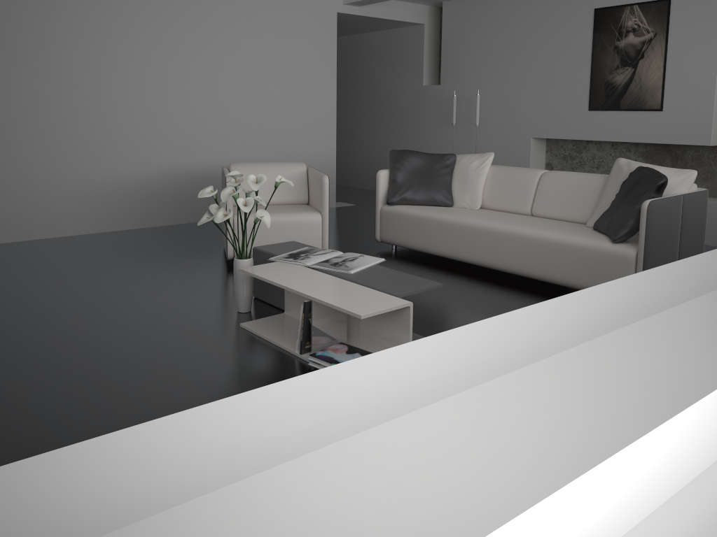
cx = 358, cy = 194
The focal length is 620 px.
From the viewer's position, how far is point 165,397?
2438mm

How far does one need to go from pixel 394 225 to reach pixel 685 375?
4.47 metres

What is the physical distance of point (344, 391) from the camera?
571mm

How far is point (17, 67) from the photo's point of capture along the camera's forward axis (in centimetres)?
513

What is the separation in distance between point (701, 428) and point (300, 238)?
4.18 m

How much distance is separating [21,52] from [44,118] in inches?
22.4

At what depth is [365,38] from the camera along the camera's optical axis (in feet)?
29.1

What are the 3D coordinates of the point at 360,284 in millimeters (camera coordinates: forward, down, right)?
(2962, 435, 12)

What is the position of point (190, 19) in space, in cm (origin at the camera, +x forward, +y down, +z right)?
(600, -170, -163)

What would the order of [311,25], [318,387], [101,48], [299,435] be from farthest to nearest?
1. [311,25]
2. [101,48]
3. [318,387]
4. [299,435]

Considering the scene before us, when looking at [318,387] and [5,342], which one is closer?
[318,387]

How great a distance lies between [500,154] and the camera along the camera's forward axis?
7130mm

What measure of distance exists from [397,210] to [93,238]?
107 inches

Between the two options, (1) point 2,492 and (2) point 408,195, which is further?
(2) point 408,195

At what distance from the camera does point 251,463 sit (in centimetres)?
45

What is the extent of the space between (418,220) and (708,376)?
4273 millimetres

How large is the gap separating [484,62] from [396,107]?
160 cm

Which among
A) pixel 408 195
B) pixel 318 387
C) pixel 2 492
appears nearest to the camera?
pixel 2 492

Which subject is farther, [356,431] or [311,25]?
[311,25]

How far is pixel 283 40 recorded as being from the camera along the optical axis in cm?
667

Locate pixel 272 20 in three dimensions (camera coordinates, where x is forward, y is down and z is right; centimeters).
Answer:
(656, -185, -91)

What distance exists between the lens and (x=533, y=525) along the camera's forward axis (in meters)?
0.32

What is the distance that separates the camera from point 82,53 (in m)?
5.43
